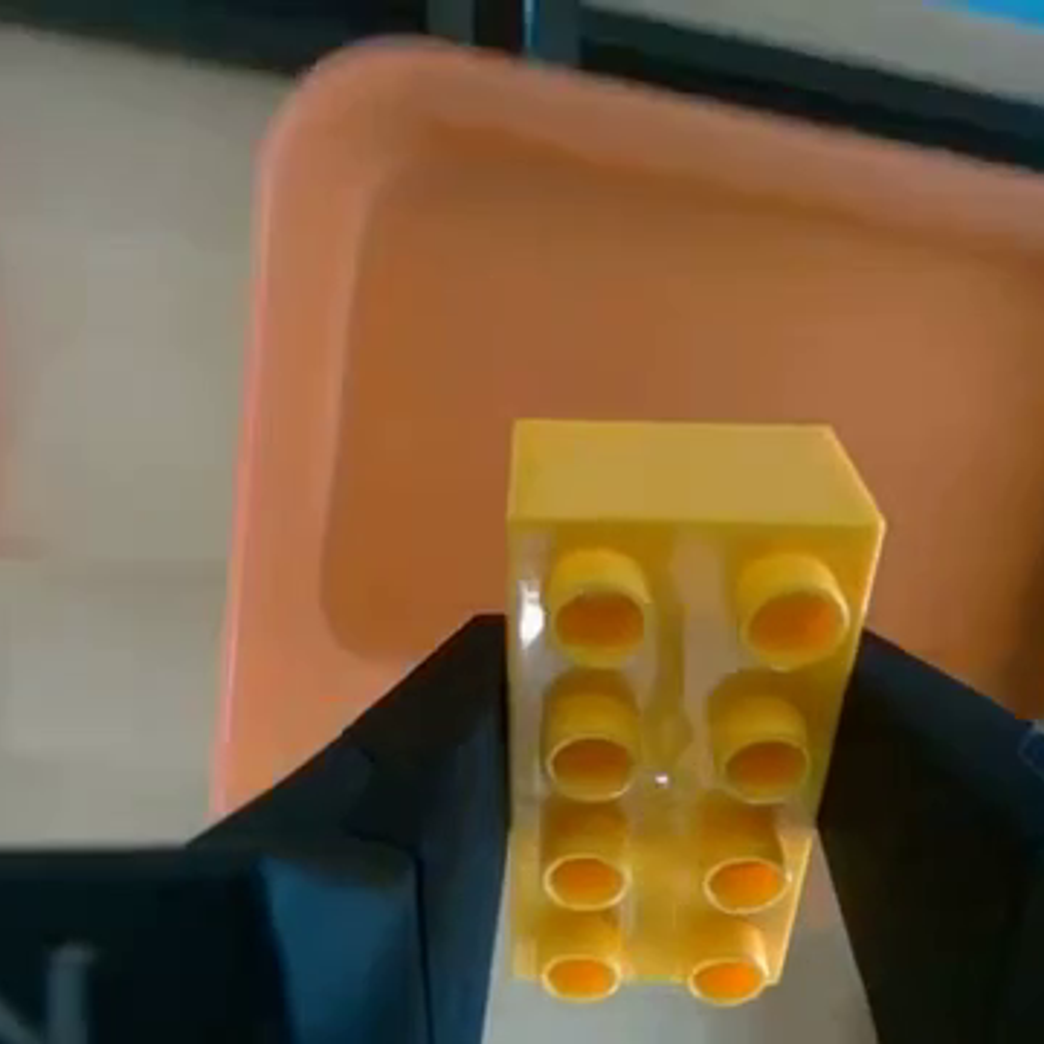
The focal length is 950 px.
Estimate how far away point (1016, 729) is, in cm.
7.8
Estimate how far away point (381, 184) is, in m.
0.189
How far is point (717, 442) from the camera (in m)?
0.094
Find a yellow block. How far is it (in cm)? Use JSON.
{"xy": [697, 532], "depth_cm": 8.1}
